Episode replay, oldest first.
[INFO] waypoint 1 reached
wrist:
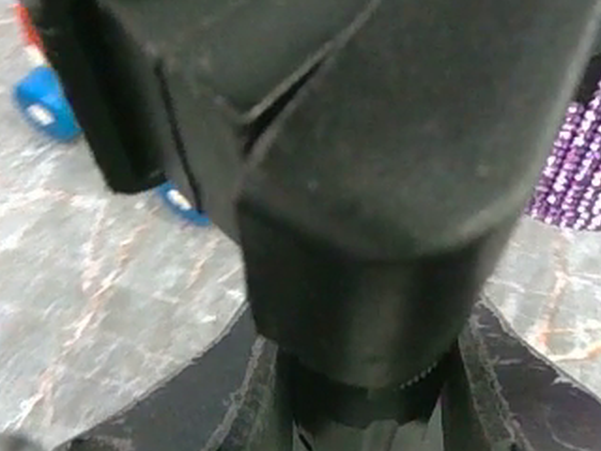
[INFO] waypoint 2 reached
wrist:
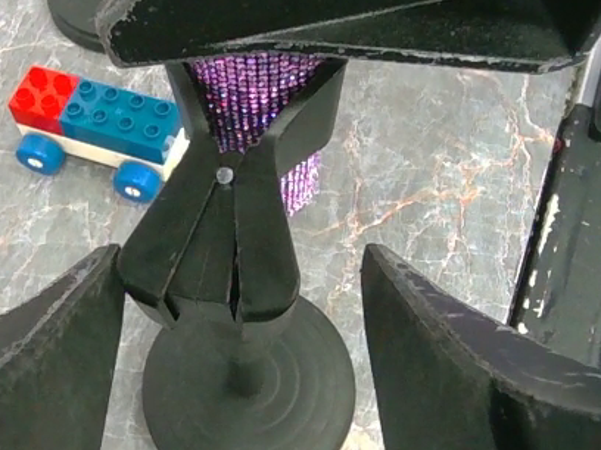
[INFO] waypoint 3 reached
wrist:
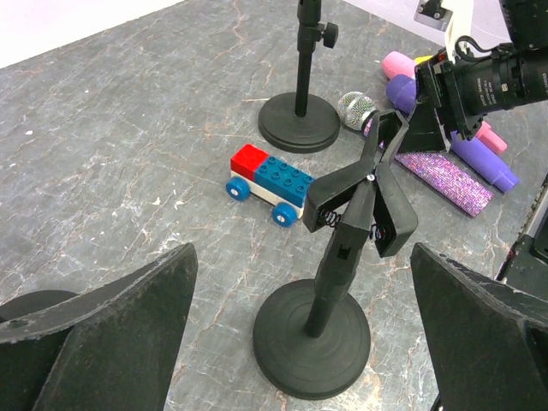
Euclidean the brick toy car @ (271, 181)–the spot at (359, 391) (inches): 8.7
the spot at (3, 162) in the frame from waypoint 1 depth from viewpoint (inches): 12.1
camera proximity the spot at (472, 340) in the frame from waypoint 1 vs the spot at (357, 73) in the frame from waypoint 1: spot at (357, 73) in the frame from waypoint 1
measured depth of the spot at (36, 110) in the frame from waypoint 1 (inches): 11.8
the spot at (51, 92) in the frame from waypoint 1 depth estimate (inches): 11.7
